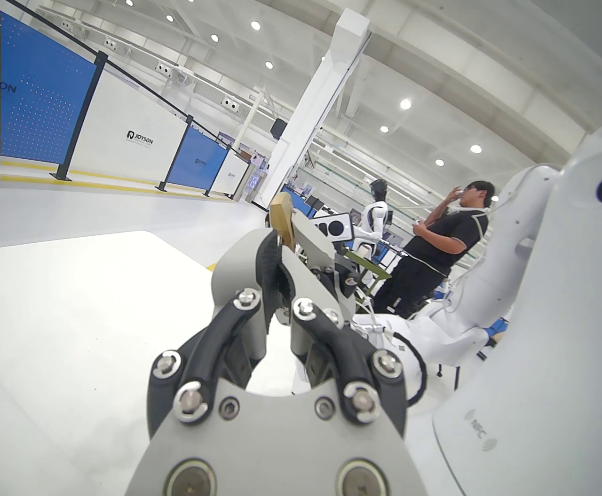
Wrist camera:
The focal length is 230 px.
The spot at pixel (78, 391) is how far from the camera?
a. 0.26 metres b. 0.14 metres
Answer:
a. 0.26 metres
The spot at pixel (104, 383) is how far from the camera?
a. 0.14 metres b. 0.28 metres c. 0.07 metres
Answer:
b. 0.28 metres
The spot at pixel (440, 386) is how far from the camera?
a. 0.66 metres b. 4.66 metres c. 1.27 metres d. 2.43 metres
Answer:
d. 2.43 metres
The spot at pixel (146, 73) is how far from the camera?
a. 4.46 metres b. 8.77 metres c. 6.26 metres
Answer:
c. 6.26 metres
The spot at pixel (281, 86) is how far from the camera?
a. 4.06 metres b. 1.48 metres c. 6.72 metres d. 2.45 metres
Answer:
c. 6.72 metres
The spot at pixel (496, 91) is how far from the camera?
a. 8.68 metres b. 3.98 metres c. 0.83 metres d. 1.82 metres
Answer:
b. 3.98 metres
